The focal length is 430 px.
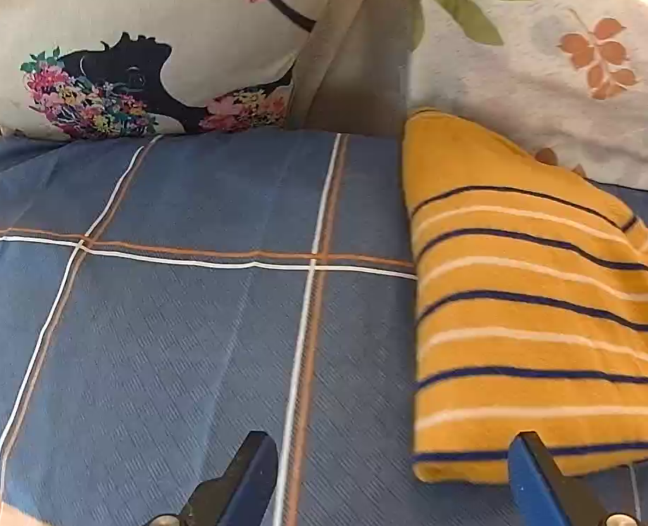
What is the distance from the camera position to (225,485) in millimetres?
85

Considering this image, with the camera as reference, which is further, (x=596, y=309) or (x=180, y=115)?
(x=180, y=115)

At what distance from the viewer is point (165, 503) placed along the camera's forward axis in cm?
18.5

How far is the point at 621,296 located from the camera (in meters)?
0.225

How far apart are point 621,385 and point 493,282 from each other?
0.311 feet

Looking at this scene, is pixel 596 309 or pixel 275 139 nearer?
pixel 596 309

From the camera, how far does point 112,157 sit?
0.352 metres

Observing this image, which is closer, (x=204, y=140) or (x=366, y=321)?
(x=366, y=321)

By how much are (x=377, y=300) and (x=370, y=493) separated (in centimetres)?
11.8

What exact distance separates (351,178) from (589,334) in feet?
0.690

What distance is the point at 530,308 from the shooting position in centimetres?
20.8

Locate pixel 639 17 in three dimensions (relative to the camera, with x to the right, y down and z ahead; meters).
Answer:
(0.245, -0.221, 0.248)

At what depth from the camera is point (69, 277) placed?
27.5 centimetres

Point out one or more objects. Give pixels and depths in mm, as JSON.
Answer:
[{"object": "blue checked bedcover", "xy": [149, 309], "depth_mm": 262}, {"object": "cream cushion", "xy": [128, 5], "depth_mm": 245}]

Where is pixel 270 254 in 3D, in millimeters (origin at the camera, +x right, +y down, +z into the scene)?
(-36, -6, 290)

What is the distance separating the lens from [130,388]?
226 mm

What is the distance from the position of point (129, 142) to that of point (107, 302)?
0.173m

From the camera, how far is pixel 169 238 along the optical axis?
0.299m
